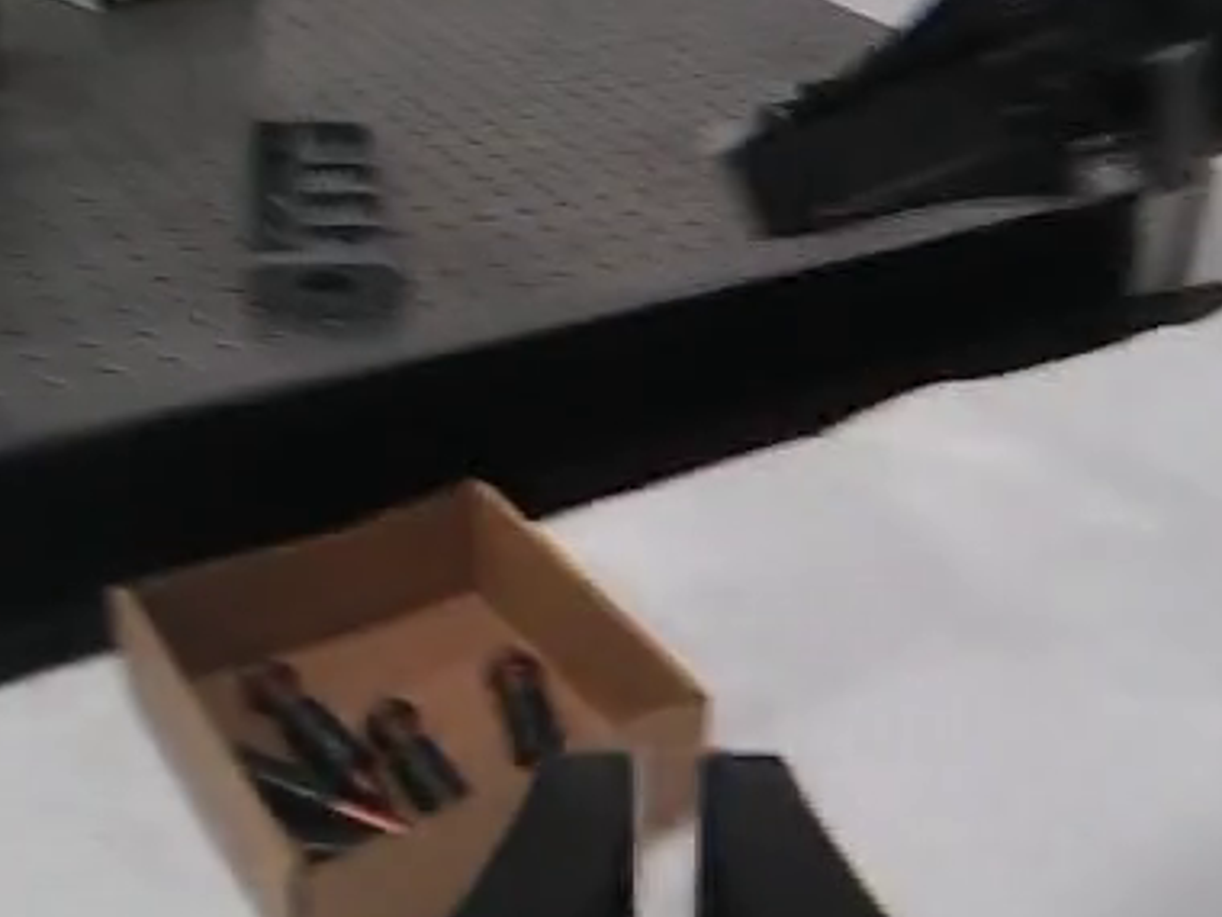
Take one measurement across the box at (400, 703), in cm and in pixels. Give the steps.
True size ~ 15.4 cm
Opposite edges: (194, 801), (613, 604)
Size in the image = sqrt((613 - 194)**2 + (801 - 604)**2) = 463 px
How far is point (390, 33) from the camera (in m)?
1.066
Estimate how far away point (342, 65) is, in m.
1.002
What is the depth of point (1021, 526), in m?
0.717
